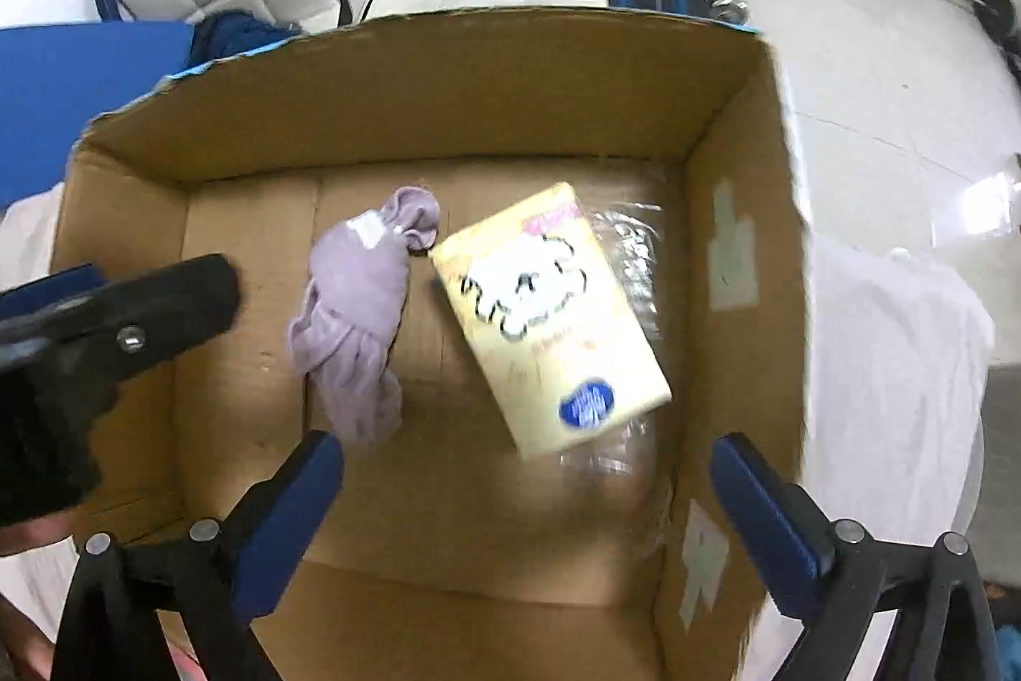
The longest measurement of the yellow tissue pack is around 84 millimeters.
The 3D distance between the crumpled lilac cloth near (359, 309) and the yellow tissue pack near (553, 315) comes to 80 millimeters.
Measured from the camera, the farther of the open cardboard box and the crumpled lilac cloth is the crumpled lilac cloth.
